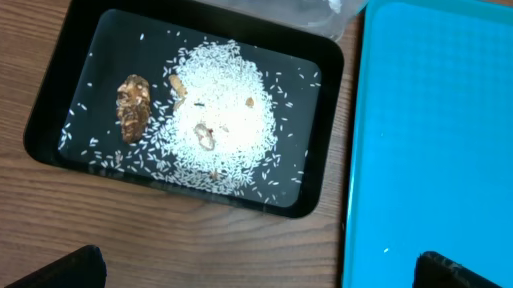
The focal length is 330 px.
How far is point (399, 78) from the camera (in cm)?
37.9
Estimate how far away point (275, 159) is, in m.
0.343
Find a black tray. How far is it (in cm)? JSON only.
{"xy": [118, 11], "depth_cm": 34.3}
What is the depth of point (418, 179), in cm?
36.2
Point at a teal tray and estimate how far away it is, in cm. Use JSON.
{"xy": [463, 188], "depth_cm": 36.8}
